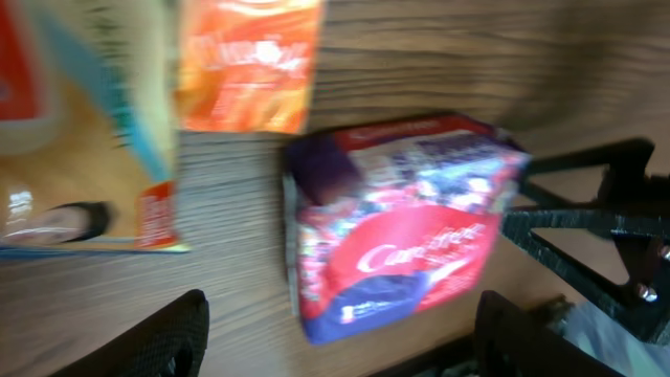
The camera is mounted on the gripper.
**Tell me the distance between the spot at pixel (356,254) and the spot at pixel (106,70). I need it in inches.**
Around 4.8 in

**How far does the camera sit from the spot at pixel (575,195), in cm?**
Around 34.6 cm

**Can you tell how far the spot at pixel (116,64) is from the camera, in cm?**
Around 9.8 cm

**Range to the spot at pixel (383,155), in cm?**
Around 16.3 cm

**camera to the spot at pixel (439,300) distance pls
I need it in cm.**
Around 21.8 cm

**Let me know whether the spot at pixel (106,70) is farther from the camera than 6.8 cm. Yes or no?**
Yes

